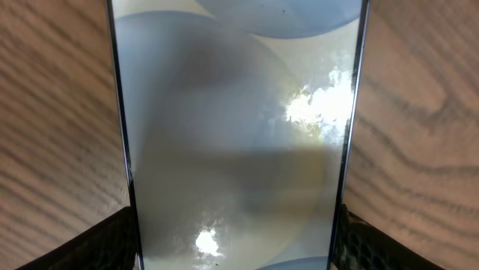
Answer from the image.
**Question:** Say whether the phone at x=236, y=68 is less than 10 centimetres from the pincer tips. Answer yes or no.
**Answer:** yes

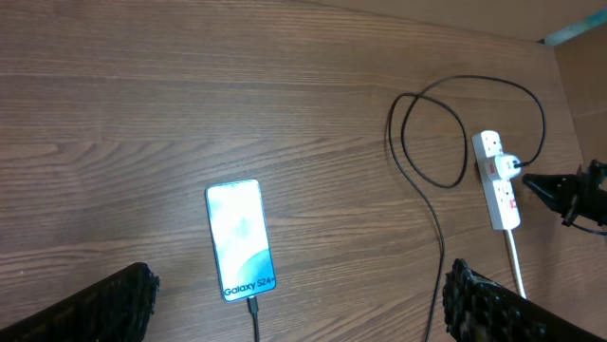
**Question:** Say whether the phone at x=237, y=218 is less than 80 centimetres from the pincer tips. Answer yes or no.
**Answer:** yes

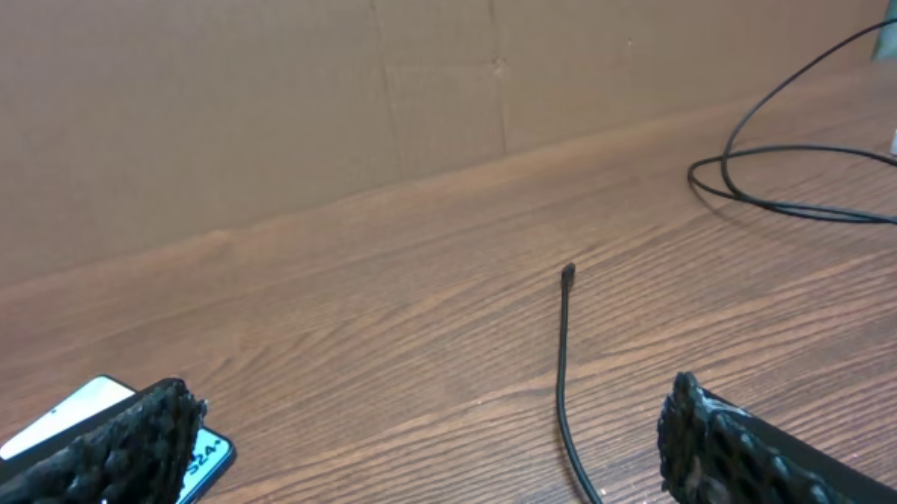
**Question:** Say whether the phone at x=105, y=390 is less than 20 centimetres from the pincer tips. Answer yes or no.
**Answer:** no

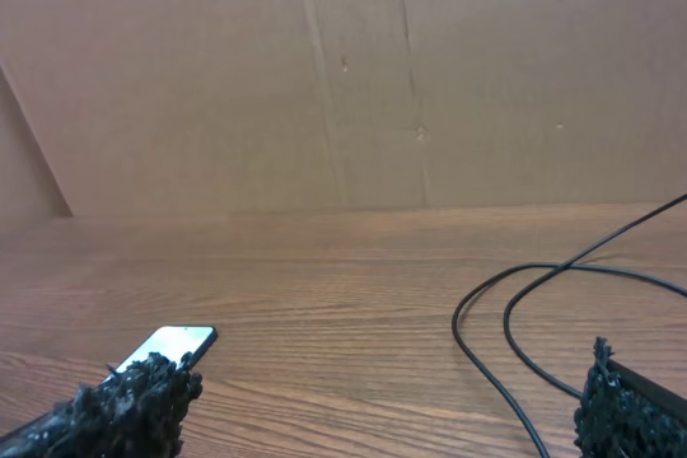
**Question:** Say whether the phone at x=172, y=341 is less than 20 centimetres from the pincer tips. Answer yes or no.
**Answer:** no

